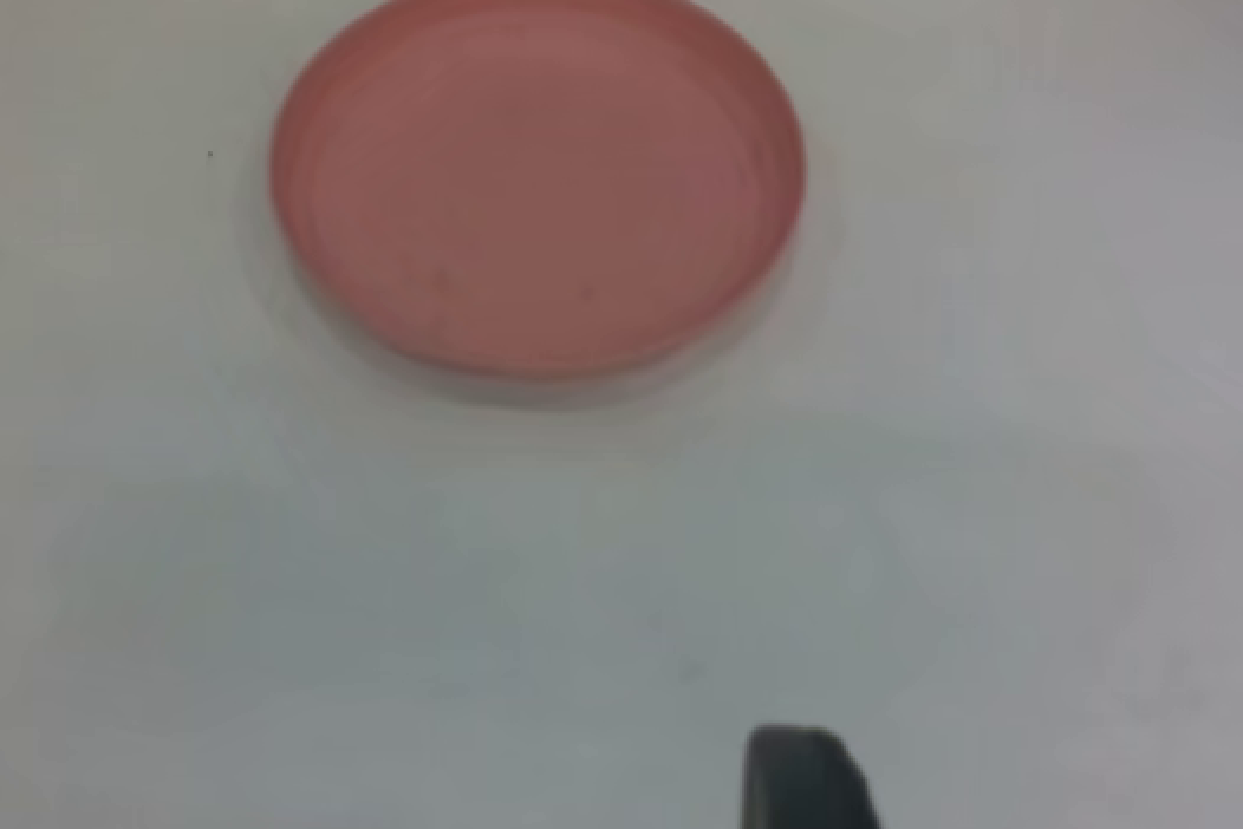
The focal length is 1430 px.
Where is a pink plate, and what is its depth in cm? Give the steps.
Pixel: (537, 168)
Edges: (272, 173), (802, 173)
Size in the image = 802 - 272 = 530 px
Actual size ≈ 20.3 cm
Depth = focal length · actual size / size in the image = 1430 · 20.3 / 530 = 54.8 cm
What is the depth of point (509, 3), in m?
0.60
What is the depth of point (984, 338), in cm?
52.4
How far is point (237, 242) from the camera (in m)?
0.56
